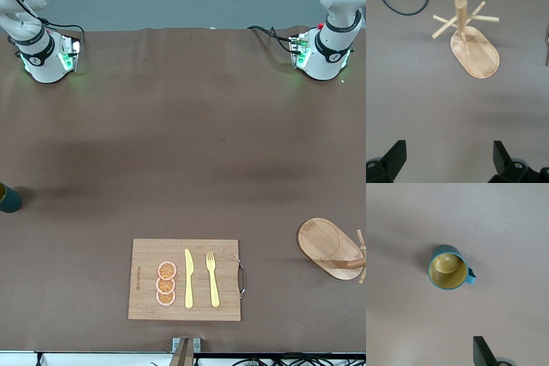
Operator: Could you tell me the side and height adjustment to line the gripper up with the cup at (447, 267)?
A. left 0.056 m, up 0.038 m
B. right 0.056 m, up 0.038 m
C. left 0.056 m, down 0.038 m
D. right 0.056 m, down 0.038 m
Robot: B.
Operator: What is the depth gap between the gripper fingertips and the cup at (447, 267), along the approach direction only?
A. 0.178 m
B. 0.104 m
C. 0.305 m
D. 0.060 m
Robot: C.
